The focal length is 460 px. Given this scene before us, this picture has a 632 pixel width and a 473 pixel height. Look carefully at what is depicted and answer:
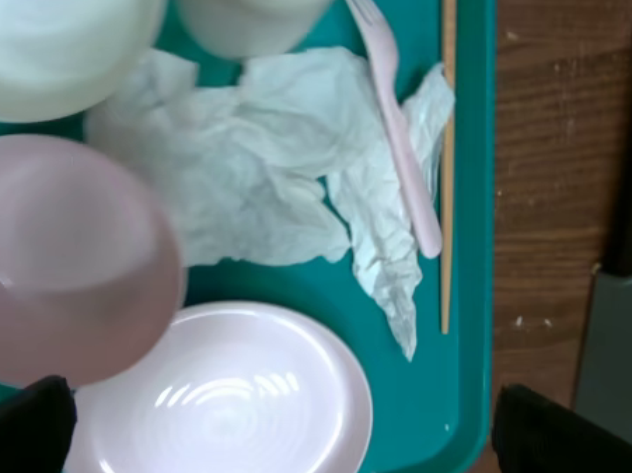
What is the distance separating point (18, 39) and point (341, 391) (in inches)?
10.41

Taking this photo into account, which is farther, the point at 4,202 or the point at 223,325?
the point at 223,325

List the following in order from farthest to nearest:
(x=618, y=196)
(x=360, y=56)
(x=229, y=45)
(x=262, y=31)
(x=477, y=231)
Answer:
(x=618, y=196), (x=477, y=231), (x=360, y=56), (x=229, y=45), (x=262, y=31)

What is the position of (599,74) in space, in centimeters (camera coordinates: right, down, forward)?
(17.7, -10.2, 29.7)

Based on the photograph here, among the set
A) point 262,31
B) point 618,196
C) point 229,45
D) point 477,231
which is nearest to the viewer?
point 262,31

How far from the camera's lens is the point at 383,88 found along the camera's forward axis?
244 mm

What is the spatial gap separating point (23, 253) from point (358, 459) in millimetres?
240

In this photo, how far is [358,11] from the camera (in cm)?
23.2

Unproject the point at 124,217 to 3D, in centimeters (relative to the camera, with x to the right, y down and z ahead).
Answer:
(-10.2, -1.0, 23.4)

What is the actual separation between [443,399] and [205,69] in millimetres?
275

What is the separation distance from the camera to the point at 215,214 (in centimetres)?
24.0

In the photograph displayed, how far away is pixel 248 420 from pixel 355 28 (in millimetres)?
243

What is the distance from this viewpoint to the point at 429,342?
0.318m

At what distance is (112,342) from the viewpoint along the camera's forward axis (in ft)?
0.737

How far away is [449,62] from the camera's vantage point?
258 mm

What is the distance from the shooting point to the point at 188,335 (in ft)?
0.849

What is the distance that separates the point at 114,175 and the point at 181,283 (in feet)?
0.218

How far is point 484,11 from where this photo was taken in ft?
0.814

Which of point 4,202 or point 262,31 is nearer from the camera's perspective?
point 262,31

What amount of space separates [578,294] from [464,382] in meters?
0.107

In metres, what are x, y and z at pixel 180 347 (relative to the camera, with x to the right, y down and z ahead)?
(-0.080, 0.065, 0.261)

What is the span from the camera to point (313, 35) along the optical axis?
0.779 feet

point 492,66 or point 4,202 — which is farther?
point 492,66
